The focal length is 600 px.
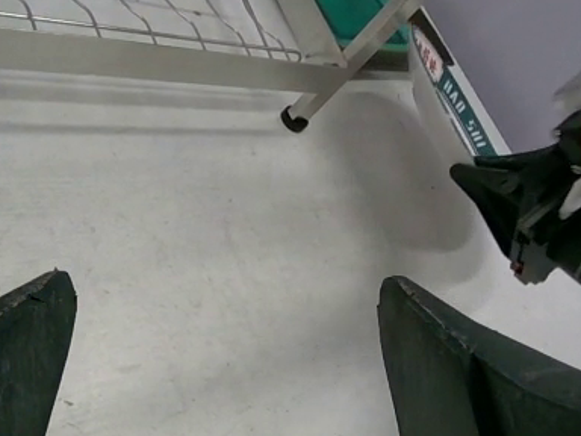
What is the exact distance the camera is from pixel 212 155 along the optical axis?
42.2 cm

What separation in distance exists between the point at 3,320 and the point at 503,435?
0.281ft

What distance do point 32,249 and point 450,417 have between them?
0.266m

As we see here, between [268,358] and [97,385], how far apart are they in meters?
0.111

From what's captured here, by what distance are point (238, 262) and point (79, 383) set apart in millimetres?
133

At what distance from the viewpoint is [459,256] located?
1.784ft

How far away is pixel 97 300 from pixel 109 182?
7.9 centimetres

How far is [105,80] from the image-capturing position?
0.396m

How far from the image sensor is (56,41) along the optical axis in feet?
0.963

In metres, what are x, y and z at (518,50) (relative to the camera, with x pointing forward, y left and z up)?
(0.744, -0.276, 0.204)

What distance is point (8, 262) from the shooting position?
0.971ft

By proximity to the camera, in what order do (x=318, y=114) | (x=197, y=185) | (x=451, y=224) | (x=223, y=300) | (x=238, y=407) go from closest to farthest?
(x=238, y=407) < (x=223, y=300) < (x=197, y=185) < (x=318, y=114) < (x=451, y=224)

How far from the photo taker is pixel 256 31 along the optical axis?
0.531 m

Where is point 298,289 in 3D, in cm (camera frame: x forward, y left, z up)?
(40.9, -0.5, -4.9)

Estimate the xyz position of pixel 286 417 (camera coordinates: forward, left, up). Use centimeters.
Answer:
(35.3, 0.3, -11.8)

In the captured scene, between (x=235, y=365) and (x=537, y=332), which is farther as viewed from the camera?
(x=537, y=332)

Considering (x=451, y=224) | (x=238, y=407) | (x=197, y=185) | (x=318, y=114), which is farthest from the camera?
(x=451, y=224)

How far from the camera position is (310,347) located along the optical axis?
0.390m

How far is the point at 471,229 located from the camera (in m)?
0.580

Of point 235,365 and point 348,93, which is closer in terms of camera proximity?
point 235,365

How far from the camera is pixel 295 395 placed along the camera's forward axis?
364mm

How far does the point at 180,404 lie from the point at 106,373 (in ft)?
0.145
